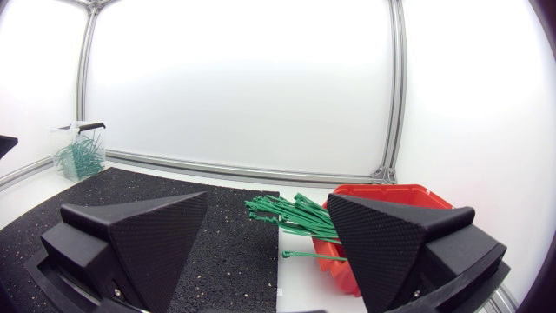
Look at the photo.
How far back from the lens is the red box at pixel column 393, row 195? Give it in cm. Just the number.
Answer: 30.9
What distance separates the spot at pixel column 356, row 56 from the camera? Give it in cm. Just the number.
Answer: 55.7
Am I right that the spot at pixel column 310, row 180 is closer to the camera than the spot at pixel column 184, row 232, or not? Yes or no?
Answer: No.
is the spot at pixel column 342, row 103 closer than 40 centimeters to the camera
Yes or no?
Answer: No.
